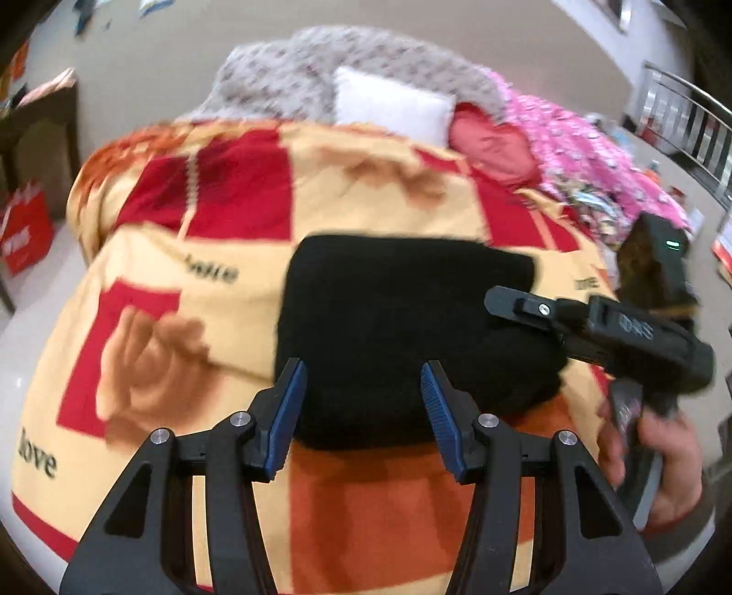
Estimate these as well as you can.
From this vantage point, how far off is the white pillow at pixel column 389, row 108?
I'd say 70.3 centimeters.
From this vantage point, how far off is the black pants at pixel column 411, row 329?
I'd say 16.6 centimeters.
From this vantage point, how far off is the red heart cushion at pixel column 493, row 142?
I'd say 81.8 centimeters.
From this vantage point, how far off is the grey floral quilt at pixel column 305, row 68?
I'd say 68.0 centimeters.
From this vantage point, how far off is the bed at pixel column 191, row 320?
I'd say 18.8 centimeters.
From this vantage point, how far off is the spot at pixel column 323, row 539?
I'd say 11.3 centimeters.
